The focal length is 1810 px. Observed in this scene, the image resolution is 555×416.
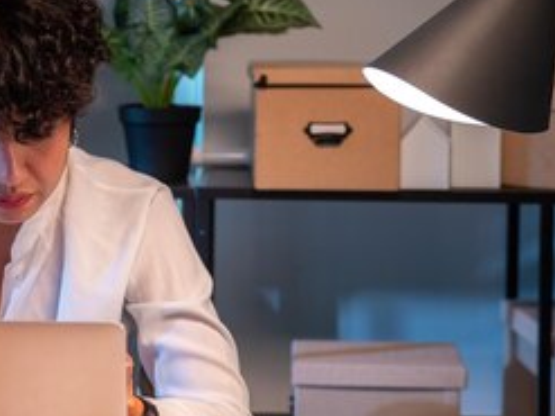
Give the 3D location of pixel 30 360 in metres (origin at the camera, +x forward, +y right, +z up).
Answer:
(1.58, -0.22, -0.13)

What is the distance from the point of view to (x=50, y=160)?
219 cm

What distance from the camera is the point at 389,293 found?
13.7 feet

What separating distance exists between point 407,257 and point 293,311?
291 mm

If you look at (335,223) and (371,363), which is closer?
(371,363)

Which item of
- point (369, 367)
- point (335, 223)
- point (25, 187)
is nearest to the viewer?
point (25, 187)

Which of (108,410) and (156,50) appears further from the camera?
(156,50)

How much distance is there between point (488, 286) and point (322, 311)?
387mm

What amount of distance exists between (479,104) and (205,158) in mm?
2438

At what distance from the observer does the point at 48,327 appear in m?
1.58

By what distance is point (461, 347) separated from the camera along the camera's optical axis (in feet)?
13.8

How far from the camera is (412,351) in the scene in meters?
3.59

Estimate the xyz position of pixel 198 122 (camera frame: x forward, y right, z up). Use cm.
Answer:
(394, -17, 18)

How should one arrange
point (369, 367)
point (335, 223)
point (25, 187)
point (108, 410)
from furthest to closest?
point (335, 223), point (369, 367), point (25, 187), point (108, 410)

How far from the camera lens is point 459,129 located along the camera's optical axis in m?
3.59

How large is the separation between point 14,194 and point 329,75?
4.55 feet

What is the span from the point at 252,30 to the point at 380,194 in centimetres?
41

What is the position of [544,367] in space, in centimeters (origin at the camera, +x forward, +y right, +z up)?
(358, 53, -32)

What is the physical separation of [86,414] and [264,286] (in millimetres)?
2581

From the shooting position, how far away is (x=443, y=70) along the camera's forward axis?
1.67 metres

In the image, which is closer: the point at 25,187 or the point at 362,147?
the point at 25,187

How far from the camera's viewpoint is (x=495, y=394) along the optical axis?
13.8 ft

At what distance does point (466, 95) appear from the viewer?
5.45 feet
